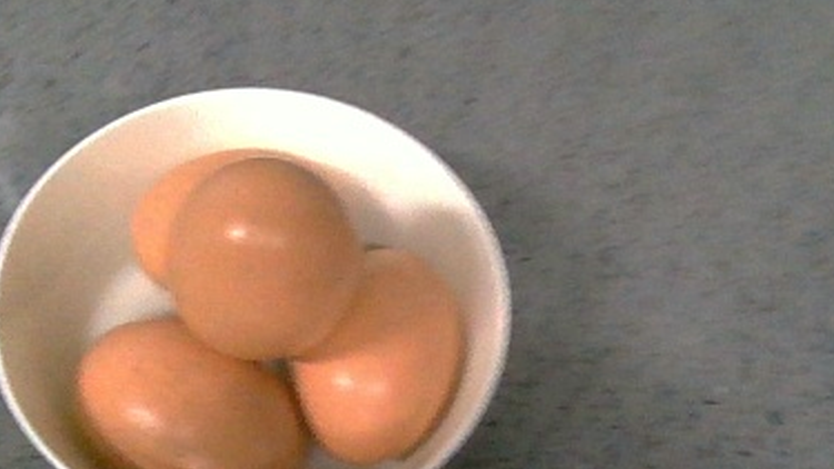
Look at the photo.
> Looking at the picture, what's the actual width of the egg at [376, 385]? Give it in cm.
3.2 centimetres, roughly.
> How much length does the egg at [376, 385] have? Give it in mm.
52 millimetres or so.
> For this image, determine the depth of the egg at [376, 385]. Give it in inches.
I'd estimate 8.2 inches.
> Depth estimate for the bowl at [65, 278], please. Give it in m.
Maybe 0.219 metres.
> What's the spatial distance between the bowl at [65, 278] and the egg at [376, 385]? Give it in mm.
About 83 millimetres.
